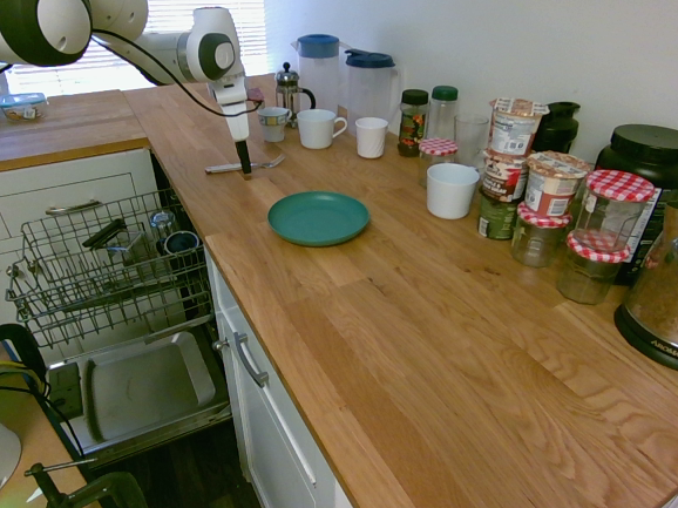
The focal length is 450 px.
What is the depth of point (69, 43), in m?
0.510
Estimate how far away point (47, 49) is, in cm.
49.5
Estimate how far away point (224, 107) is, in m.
0.943
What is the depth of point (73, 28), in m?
0.504
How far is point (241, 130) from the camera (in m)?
0.961
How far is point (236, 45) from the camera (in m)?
0.939
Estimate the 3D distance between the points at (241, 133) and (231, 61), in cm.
14.2
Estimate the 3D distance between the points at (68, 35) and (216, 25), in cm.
43.4
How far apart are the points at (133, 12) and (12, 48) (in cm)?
20.4
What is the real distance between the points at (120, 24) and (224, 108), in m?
0.309
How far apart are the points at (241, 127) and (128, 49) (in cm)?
25.0
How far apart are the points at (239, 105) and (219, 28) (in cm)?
14.7
